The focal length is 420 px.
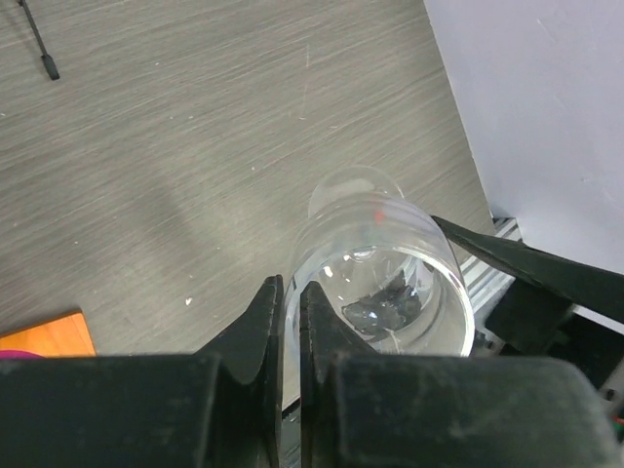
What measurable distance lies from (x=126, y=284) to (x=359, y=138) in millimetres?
354

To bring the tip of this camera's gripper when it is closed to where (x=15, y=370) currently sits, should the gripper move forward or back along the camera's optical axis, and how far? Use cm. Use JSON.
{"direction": "back", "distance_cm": 11.7}

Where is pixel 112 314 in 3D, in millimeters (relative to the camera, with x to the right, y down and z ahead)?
(-207, 84, 429)

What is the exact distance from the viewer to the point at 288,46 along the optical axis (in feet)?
1.718

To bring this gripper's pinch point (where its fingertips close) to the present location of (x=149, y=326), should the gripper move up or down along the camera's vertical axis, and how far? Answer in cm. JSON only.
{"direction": "down", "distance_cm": 8.1}

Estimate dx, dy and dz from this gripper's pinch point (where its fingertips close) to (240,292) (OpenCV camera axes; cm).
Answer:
(-7.8, 5.1, 35.4)

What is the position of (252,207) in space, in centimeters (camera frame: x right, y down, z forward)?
(-7.3, -3.2, 50.7)

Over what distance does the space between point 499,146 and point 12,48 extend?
671mm

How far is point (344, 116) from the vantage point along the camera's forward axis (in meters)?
0.573

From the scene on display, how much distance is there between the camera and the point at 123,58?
0.425m

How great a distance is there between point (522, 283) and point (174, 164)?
0.357 m

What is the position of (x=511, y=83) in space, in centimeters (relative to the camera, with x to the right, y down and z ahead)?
(29.7, -22.5, 63.5)

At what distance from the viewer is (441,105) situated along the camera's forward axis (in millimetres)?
669

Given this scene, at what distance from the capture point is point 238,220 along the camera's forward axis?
49.8 centimetres

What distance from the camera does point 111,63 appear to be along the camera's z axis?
0.419 metres

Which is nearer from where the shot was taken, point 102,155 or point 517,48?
point 102,155

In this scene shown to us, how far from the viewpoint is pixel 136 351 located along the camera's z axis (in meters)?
0.442

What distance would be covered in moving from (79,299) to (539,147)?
2.167 ft

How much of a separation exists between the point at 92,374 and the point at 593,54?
0.675m

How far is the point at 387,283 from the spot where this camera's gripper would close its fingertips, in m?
0.047

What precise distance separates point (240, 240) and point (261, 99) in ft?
0.564

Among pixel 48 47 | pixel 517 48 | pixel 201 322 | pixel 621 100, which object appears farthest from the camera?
pixel 517 48

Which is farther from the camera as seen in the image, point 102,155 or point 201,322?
point 201,322

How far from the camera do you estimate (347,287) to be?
0.177 metres

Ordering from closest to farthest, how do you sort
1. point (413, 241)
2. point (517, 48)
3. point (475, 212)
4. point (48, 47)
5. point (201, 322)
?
point (413, 241)
point (48, 47)
point (201, 322)
point (517, 48)
point (475, 212)

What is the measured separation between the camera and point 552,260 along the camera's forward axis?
225mm

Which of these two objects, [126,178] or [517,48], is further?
[517,48]
